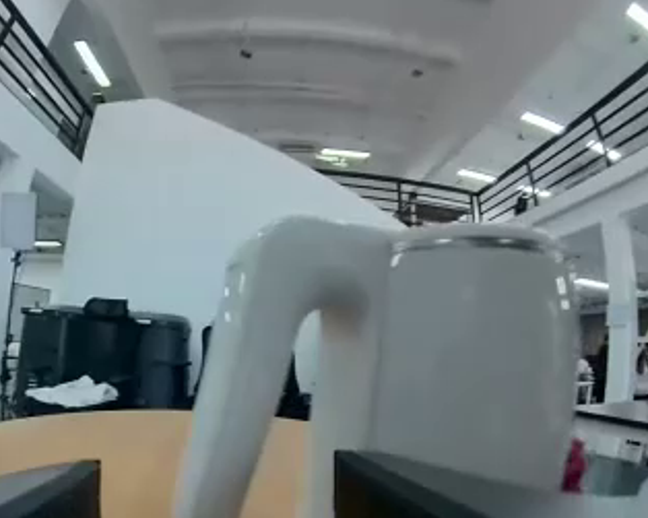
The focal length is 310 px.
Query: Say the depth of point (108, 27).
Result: Around 3.231 m.
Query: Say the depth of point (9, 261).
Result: Around 1.686 m.
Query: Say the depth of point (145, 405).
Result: Around 1.762 m.
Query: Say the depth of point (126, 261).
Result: Around 2.639 m.
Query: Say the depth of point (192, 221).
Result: Around 2.903 m.
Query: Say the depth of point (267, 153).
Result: Around 3.301 m.
